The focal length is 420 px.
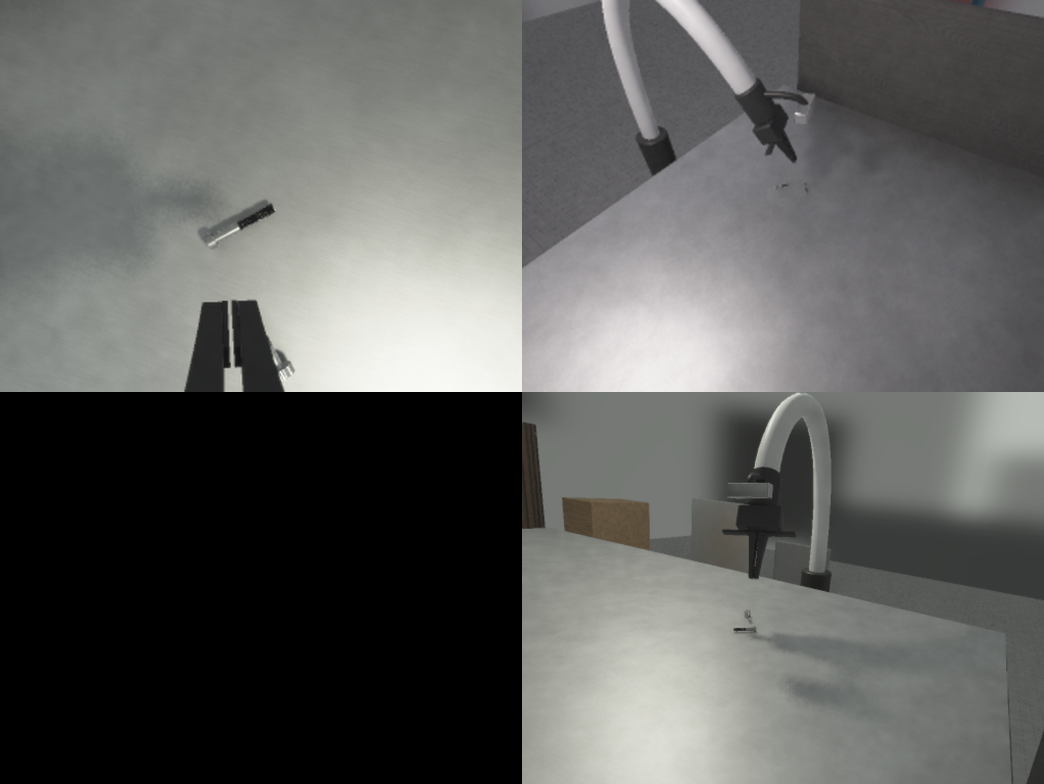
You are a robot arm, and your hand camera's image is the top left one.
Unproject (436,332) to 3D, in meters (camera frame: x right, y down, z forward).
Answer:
(0.089, 0.070, 0.217)

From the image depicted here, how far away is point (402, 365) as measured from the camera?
0.705 feet

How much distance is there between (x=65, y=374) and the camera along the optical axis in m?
0.212

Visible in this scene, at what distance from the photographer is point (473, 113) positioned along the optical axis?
9.11 inches

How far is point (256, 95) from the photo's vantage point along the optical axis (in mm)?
231

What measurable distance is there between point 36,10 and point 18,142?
0.251ft

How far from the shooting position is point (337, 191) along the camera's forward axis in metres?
0.226

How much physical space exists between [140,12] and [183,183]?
100mm

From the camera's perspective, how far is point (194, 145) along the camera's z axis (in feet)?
0.747

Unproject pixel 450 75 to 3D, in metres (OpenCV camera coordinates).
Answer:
(0.098, -0.062, 0.234)

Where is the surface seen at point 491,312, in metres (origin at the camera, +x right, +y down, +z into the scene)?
(0.115, 0.059, 0.219)

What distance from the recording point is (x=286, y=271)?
220 millimetres

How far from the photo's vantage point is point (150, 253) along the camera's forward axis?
22.0 centimetres

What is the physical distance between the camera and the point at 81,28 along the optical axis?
0.772 feet
